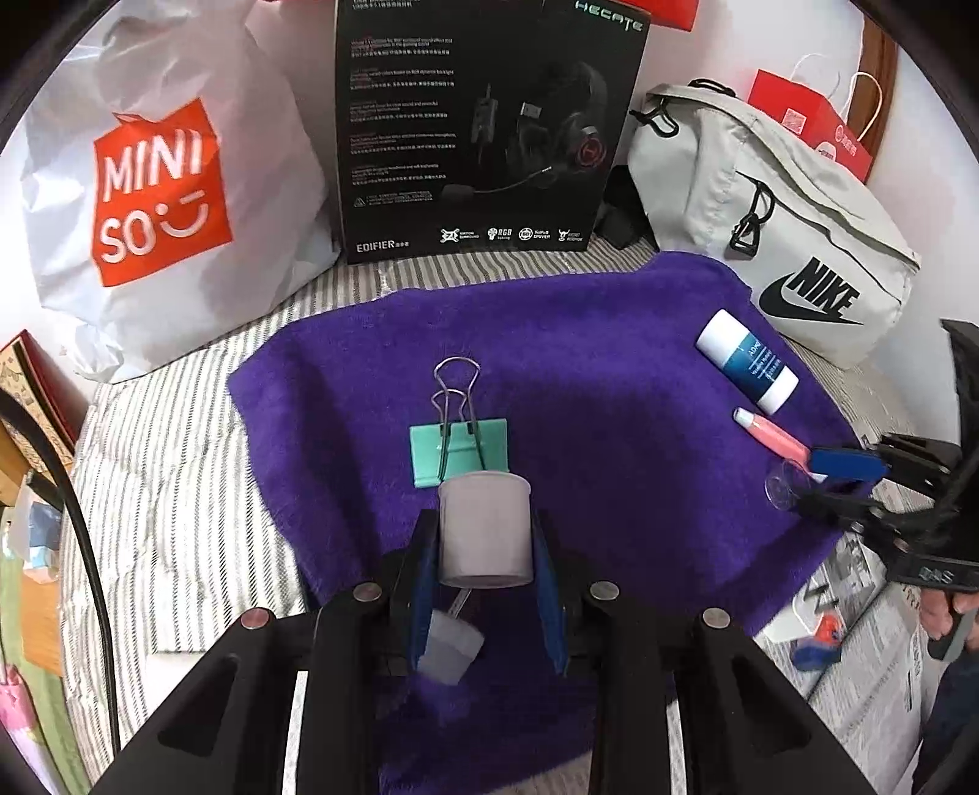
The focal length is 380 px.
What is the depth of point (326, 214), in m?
0.223
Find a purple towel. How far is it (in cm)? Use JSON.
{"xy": [627, 440], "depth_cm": 18.6}
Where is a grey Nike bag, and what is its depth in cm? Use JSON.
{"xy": [729, 186], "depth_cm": 20.7}
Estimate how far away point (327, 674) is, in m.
0.052
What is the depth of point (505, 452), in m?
0.162
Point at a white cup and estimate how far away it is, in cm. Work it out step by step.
Location: (484, 509)
Edges: (440, 530), (530, 529)
Apparent span = √((530 - 440)² + (530 - 529)²) = 90 px
True span ≈ 2.7 cm
Depth = focal length · true span / apparent span = 380 · 2.7 / 90 = 11.4 cm
